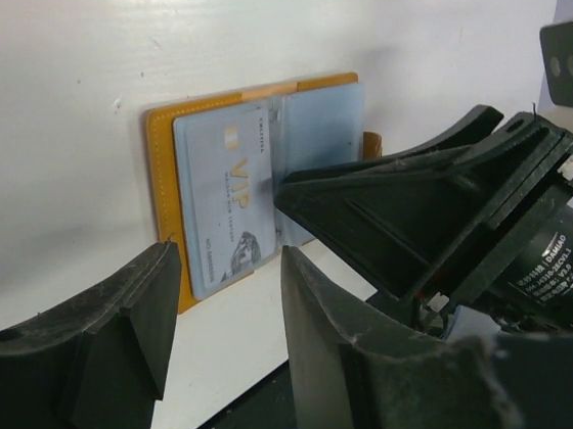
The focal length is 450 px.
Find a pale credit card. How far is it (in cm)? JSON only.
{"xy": [225, 139], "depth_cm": 22.2}
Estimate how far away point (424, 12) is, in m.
0.341
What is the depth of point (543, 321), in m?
0.214
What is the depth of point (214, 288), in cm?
23.8
